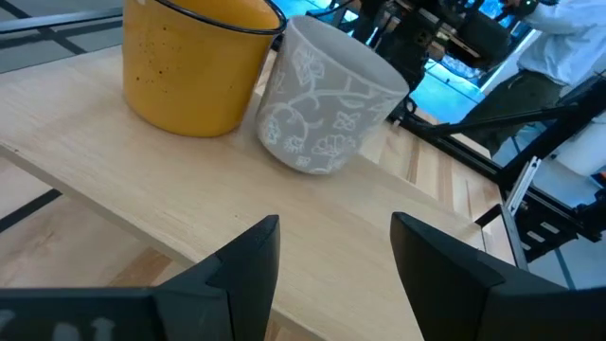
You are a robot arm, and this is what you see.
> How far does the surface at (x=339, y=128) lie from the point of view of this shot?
21.4 cm
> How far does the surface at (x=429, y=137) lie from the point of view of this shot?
81.3 cm
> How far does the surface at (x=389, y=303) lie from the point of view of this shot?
21.6 cm
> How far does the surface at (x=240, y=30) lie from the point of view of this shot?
18.8 cm
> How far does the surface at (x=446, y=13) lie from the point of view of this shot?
25.9 cm
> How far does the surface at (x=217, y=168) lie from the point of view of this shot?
23.9 cm
